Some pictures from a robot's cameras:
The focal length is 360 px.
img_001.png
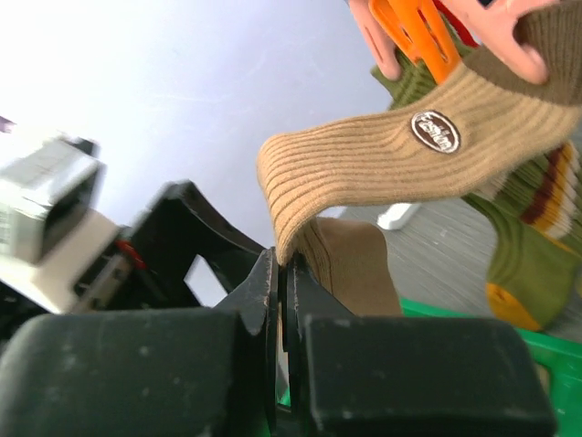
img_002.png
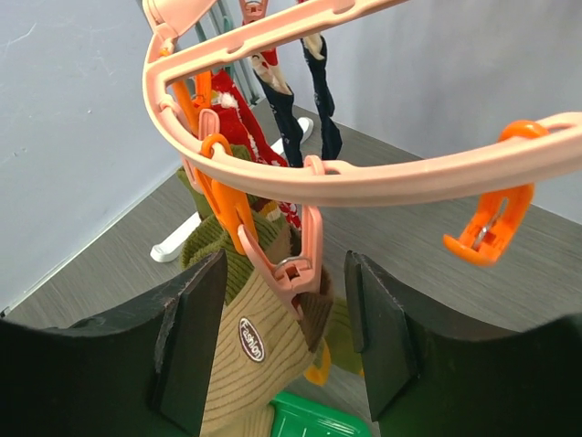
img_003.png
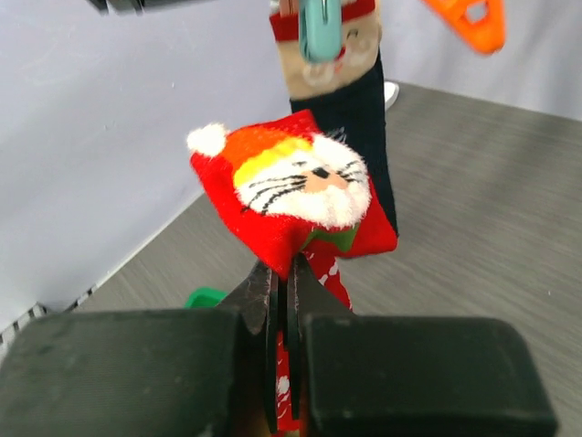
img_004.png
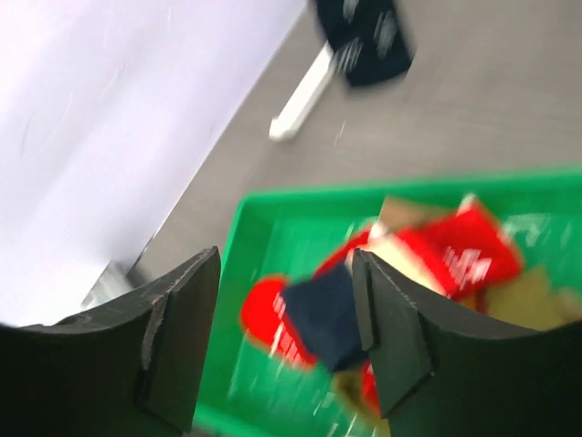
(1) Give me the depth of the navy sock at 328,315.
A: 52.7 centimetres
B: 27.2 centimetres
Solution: B
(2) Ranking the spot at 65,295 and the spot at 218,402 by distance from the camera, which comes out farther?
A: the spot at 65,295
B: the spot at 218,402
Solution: A
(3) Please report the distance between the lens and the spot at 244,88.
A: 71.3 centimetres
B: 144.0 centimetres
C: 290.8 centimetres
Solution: A
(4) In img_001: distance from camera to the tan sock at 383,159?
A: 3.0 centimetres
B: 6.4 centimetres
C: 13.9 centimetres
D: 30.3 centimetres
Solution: C
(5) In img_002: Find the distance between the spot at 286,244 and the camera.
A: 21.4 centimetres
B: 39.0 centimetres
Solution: A
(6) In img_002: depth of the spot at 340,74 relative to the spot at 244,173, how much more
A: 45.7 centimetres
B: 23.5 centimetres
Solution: A
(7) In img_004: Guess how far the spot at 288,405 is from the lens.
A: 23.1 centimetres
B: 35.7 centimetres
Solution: B
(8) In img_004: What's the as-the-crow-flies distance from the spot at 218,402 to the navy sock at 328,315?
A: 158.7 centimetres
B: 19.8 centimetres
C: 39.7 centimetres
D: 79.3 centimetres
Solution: B
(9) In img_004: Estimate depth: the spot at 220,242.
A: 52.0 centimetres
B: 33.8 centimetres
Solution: A
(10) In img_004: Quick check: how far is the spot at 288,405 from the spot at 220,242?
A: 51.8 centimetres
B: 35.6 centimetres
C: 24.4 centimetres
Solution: C
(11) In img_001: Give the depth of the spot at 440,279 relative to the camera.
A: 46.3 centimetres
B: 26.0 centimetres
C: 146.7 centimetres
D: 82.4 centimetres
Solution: A
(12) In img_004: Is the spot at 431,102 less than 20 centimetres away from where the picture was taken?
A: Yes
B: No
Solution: B
